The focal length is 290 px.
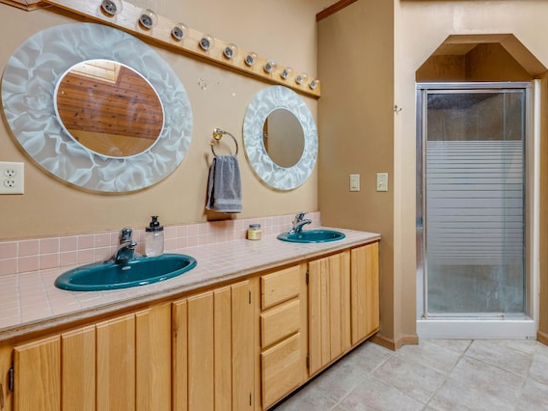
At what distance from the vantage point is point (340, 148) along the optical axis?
7.24 ft

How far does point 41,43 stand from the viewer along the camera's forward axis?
118 cm

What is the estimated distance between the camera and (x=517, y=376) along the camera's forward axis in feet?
5.22

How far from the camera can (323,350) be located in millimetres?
1566

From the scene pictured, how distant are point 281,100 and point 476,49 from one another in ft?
8.66

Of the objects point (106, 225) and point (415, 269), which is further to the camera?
point (415, 269)

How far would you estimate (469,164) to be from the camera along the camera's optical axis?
2.08m

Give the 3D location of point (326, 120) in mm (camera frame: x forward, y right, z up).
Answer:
(2305, 427, 689)

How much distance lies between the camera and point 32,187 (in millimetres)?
1174

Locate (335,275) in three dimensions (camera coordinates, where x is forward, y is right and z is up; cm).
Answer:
(161, 35, -40)

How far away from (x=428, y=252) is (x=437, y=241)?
0.10 metres

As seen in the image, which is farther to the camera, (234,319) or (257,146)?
(257,146)

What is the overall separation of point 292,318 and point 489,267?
1.70 metres

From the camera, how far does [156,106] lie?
1480 millimetres

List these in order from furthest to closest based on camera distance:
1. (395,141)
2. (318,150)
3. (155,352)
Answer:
(318,150) → (395,141) → (155,352)

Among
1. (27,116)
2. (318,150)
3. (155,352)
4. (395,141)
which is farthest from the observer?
(318,150)

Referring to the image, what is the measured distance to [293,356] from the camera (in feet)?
4.60

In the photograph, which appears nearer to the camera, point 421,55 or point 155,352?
point 155,352

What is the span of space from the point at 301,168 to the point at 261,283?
1187 mm

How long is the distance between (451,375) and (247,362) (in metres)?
1.25

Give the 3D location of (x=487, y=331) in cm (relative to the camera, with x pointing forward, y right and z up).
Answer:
(202, 154, -91)

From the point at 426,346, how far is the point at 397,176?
119cm

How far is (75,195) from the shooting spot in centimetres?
127
